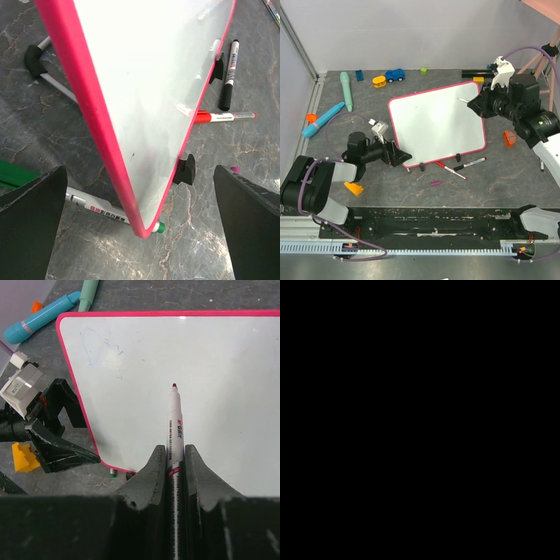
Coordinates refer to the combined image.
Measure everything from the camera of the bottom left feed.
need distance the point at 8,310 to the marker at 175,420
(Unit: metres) 0.779 metres
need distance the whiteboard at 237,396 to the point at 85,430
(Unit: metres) 0.371 metres
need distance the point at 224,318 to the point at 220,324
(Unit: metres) 0.008 metres
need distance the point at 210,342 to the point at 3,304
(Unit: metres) 0.686 metres
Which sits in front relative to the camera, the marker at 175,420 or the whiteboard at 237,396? The marker
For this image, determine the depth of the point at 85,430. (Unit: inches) 22.6 inches
